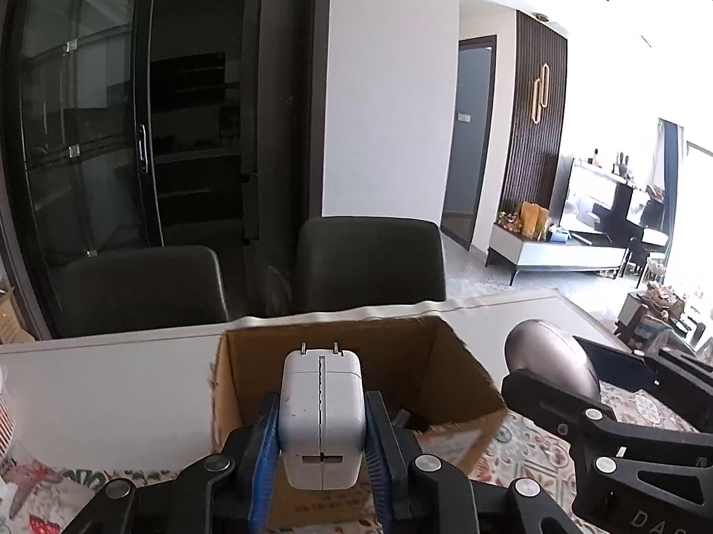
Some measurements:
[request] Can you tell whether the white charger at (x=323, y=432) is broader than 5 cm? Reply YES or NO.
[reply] NO
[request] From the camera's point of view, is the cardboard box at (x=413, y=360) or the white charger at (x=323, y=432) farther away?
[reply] The cardboard box
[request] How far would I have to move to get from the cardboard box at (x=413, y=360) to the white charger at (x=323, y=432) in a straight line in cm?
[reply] 29.8 cm
